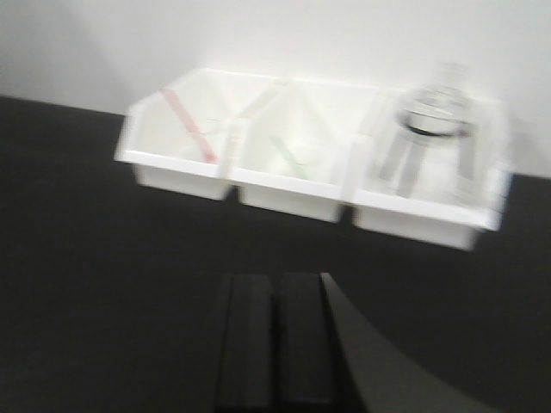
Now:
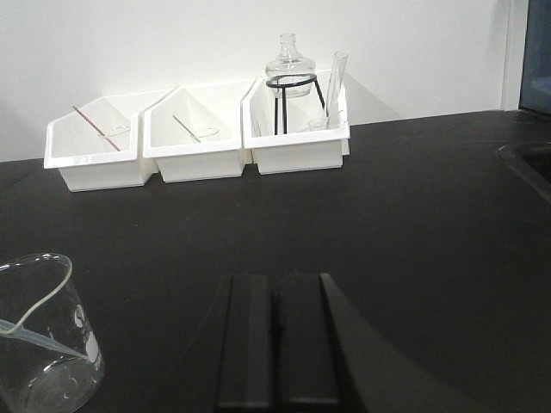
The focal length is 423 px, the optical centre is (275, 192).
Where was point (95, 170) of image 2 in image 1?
[171, 173]
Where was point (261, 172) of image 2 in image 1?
[360, 226]
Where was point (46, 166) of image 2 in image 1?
[120, 157]
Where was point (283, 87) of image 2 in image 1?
[420, 133]
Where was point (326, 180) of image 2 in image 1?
[444, 270]
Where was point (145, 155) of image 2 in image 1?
[230, 176]
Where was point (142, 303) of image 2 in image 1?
out of view
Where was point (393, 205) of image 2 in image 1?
[535, 359]
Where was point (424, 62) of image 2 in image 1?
out of view
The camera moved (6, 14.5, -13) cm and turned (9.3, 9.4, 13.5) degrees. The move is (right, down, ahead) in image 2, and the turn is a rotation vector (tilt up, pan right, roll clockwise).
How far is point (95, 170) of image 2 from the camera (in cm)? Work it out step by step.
Match in image 1: (171, 173)
Lens distortion: small
With the camera's turn undone = (171, 173) rotated by (-9.3, -9.4, -13.5) degrees = (99, 277)
Shift in y = 277 - 170 = 107 px
Pixels from centre = 277 - 192 = 85 px
Depth = (focal length * move down - pixels from centre * move ahead) / shift = (423 * 14.5 - 85 * (-13)) / 107 = (6133.5 - (-1105)) / 107 = 7238.5 / 107 = 67.6 cm
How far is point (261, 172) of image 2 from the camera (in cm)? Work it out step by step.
Match in image 1: (360, 226)
Lens distortion: small
With the camera's turn undone = (360, 226) rotated by (-9.3, -9.4, -13.5) degrees = (305, 282)
Shift in y = 282 - 172 = 110 px
Pixels from centre = 282 - 192 = 90 px
Depth = (focal length * move down - pixels from centre * move ahead) / shift = (423 * 14.5 - 90 * (-13)) / 110 = (6133.5 - (-1170)) / 110 = 7303.5 / 110 = 66.4 cm
